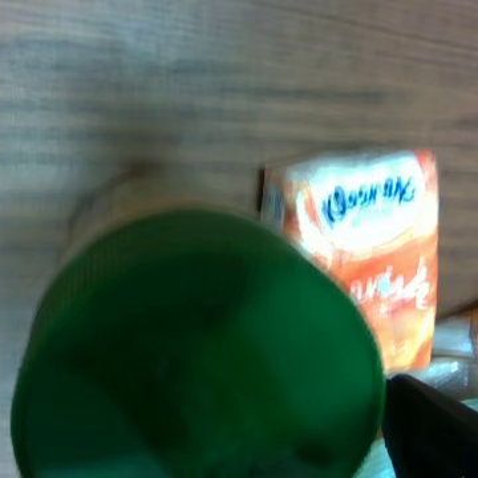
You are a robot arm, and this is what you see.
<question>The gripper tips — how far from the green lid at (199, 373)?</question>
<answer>1.0 inches</answer>
